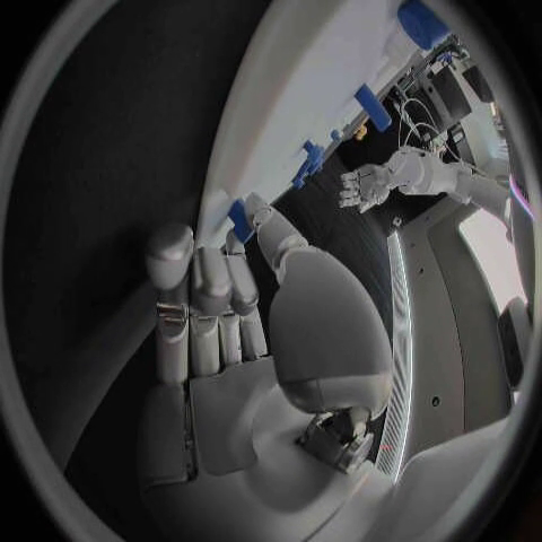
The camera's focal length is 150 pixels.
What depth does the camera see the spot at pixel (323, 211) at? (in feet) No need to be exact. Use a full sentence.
Relative to the camera, the spot at pixel (323, 211) sits at a depth of 4 ft.
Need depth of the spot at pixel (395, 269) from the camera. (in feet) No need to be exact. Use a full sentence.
The distance from the camera to the spot at pixel (395, 269) comes out to 6 ft.
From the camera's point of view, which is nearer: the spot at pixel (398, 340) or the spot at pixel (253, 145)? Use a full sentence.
Of the two, the spot at pixel (398, 340) and the spot at pixel (253, 145), the one nearest the camera is the spot at pixel (253, 145).
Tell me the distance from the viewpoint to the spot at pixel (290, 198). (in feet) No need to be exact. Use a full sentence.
Judging by eye, the spot at pixel (290, 198) is 4 ft from the camera.
